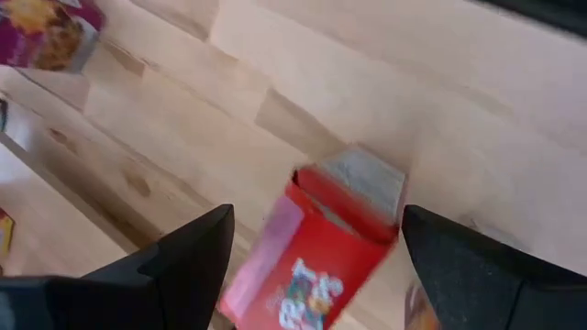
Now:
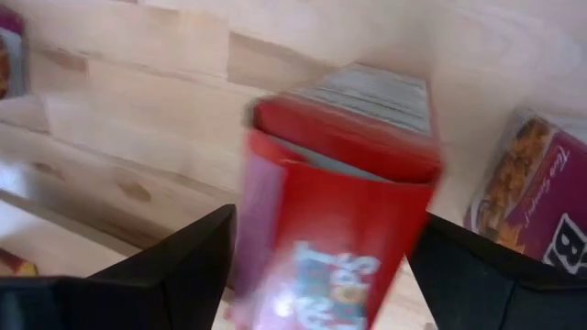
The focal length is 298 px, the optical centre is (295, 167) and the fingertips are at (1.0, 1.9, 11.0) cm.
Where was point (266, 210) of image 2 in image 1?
[282, 236]
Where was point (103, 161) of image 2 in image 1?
[119, 149]
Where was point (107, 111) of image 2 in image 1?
[145, 111]
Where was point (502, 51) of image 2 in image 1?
[463, 170]
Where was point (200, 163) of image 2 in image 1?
[205, 179]
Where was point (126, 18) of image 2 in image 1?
[193, 50]
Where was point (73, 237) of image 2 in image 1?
[67, 206]
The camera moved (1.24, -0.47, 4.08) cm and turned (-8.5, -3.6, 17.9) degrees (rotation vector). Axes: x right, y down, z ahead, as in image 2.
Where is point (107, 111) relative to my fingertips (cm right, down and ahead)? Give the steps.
In image 1: (145, 111)
Lens distortion: small
Corrected for the turn = (145, 111) rotated by (8.5, 3.6, -17.9) degrees = (147, 114)
Parallax in x = 147 - 107 = 40 px
Pixels from centre = 147 - 295 = -148 px
Depth = (focal length * move right - pixels from centre * move ahead) / parallax = (298 * 1.24 - (-148) * 4.08) / 40 = (369.52 - (-603.84)) / 40 = 973.36 / 40 = 24.3 cm
Right of the camera ≈ -15.5 cm
Down from the camera ≈ -4.7 cm
From the fingertips = (right, down, depth) - fingertips = (-15.5, -4.7, 24.3) - (1.0, 1.9, 11.0) = (-16.5, -6.6, 13.3) cm
Between the fingers? no
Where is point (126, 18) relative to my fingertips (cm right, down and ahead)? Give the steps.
In image 1: (193, 50)
Lens distortion: small
Corrected for the turn = (193, 50) rotated by (8.5, 3.6, -17.9) degrees = (169, 37)
Parallax in x = 169 - 126 = 43 px
Pixels from centre = 169 - 295 = -126 px
Depth = (focal length * move right - pixels from centre * move ahead) / parallax = (298 * 1.24 - (-126) * 4.08) / 43 = (369.52 - (-514.08)) / 43 = 883.6 / 43 = 20.5 cm
Right of the camera ≈ -11.8 cm
Down from the camera ≈ -10.4 cm
From the fingertips = (right, down, depth) - fingertips = (-11.8, -10.4, 20.5) - (1.0, 1.9, 11.0) = (-12.8, -12.3, 9.5) cm
Between the fingers? no
